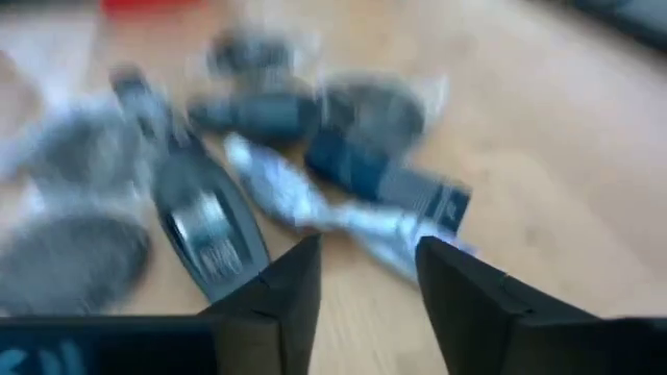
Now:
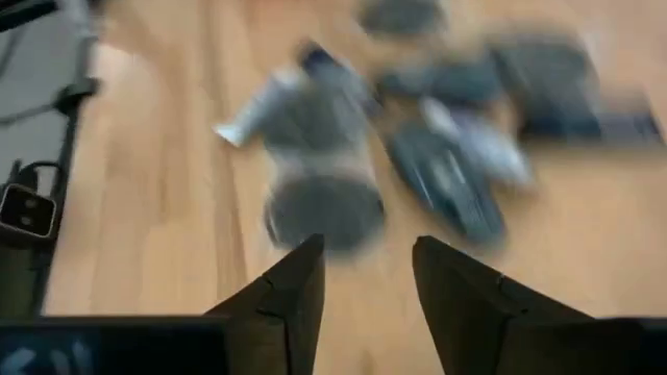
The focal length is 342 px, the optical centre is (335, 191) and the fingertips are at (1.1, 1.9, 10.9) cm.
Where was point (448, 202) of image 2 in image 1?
[204, 242]
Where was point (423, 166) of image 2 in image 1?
[186, 197]
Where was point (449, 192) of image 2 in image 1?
[208, 229]
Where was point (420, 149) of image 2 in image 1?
[188, 179]
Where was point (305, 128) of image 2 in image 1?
[88, 160]
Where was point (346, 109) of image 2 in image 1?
[141, 142]
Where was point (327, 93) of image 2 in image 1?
[127, 123]
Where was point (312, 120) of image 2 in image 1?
[99, 151]
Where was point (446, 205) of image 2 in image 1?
[200, 246]
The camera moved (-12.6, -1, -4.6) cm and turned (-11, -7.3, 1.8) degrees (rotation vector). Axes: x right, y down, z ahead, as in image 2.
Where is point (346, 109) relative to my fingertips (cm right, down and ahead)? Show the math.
In image 1: (141, 142)
Lens distortion: small
Without the rotation = (141, 142) rotated by (11, 7.3, -1.8) degrees = (186, 83)
Disparity in x = 186 − 346 = -160 px
Pixels from centre = 186 − 335 = -149 px
Depth = (focal length × move right − pixels from centre × move ahead) / disparity = (342 × (-12.6) − (-149) × (-4.6)) / (-160) = (-4309.2 − 685.4) / (-160) = -4994.6 / (-160) = 31.2 cm
Right of the camera = (x − centre x) × depth / focal length = (346 − 335) × 31.2 / 342 = 1.0 cm
Down from the camera = (y − centre y) × depth / focal length = (109 − 191) × 31.2 / 342 = -7.5 cm
Offset = (right, down, depth) − fingertips = (1.0, -7.5, 31.2) − (1.1, 1.9, 10.9) = (-0.1, -9.4, 20.3) cm
Between the fingers? no
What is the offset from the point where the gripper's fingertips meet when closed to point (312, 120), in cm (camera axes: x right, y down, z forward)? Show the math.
In image 1: (99, 151)
Lens distortion: small
Without the rotation = (99, 151) rotated by (11, 7.3, -1.8) degrees = (149, 94)
Disparity in x = 149 − 312 = -163 px
Pixels from centre = 149 − 335 = -186 px
Depth = (focal length × move right − pixels from centre × move ahead) / disparity = (342 × (-12.6) − (-186) × (-4.6)) / (-163) = (-4309.2 − 855.6) / (-163) = -5164.8 / (-163) = 31.7 cm
Right of the camera = (x − centre x) × depth / focal length = (312 − 335) × 31.7 / 342 = -2.1 cm
Down from the camera = (y − centre y) × depth / focal length = (120 − 191) × 31.7 / 342 = -6.6 cm
Offset = (right, down, depth) − fingertips = (-2.1, -6.6, 31.7) − (1.1, 1.9, 10.9) = (-3.2, -8.5, 20.8) cm
Between the fingers? no
